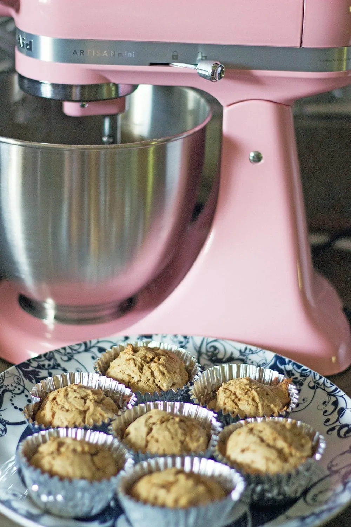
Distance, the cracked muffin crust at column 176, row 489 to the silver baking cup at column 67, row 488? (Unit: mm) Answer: Approximately 70mm.
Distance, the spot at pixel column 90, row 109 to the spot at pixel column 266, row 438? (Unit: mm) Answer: Approximately 304mm.
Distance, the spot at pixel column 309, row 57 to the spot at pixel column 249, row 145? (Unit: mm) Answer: Approximately 86mm.
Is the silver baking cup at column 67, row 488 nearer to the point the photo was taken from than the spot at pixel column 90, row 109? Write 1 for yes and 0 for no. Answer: 1
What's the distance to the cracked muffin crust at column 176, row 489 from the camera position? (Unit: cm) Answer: Somewhere near 64.0cm.
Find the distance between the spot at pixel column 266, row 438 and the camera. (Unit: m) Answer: About 0.692m from the camera.
